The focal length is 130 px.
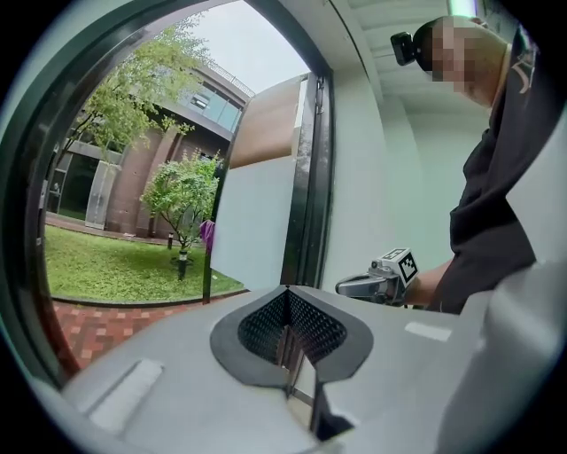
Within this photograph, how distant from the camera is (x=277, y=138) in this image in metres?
0.786

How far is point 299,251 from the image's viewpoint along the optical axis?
609mm

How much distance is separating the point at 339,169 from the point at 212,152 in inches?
302.02

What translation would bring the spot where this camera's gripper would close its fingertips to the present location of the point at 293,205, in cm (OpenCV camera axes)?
(3.5, -14.9, 55.2)

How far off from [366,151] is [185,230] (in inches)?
151.71

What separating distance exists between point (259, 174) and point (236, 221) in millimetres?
346

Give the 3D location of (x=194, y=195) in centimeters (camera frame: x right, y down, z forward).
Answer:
(-193.3, -61.6, 250.7)

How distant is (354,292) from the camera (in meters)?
0.237

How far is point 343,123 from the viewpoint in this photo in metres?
0.666

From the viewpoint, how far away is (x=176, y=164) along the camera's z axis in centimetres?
259.5

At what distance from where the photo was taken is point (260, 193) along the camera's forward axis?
800 millimetres

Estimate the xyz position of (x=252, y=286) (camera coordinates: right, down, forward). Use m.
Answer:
(-0.187, 0.363, 0.723)

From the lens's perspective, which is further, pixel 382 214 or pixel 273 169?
pixel 273 169

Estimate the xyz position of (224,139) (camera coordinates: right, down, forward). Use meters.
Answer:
(-3.265, -4.575, 6.159)

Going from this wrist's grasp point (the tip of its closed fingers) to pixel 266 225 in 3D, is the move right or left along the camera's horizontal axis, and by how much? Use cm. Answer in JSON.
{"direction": "left", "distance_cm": 11.4}

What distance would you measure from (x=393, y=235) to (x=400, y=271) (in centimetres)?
37.8

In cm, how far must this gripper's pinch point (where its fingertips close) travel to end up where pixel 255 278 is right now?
68.9

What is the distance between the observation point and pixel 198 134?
5.405 meters

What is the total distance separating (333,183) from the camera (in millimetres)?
648

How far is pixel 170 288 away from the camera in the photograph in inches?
62.61

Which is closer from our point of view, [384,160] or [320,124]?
[384,160]

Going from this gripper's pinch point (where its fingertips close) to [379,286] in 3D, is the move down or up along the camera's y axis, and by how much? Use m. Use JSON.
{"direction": "down", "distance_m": 0.078}

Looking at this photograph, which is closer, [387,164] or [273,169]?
[387,164]

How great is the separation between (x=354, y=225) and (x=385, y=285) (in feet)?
1.319

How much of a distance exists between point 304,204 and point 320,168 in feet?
0.669
